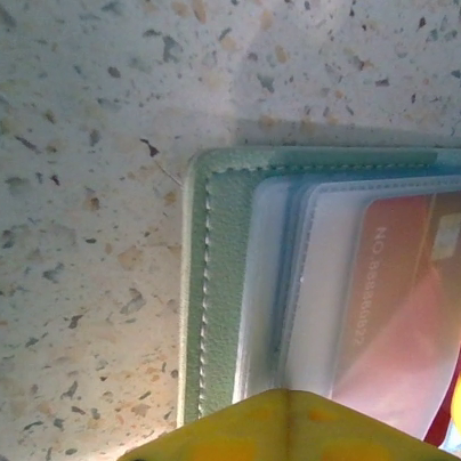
lens-to-grey-green folding card holder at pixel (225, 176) distance - 79 millimeters
lateral correction for the grey-green folding card holder - left
gripper-frame vertical shift to the grey-green folding card holder - up: 49 millimeters
